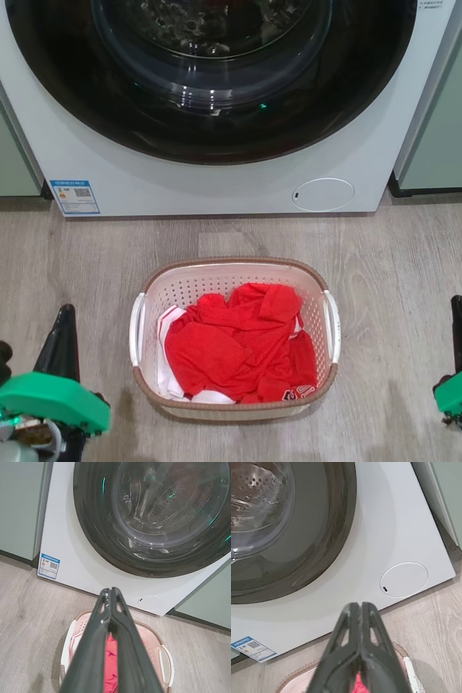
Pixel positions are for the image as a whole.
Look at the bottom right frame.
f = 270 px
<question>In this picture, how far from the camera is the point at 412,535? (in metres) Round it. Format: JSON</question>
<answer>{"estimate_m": 0.54}</answer>
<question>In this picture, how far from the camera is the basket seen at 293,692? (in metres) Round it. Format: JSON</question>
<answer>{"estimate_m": 0.55}</answer>
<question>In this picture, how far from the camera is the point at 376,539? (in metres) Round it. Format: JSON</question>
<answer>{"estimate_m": 0.54}</answer>
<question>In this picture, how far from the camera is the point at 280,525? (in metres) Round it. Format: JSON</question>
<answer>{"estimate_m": 0.51}</answer>
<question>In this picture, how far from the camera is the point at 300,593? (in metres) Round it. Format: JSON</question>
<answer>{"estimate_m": 0.63}</answer>
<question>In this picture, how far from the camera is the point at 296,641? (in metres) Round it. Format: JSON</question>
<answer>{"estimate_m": 0.76}</answer>
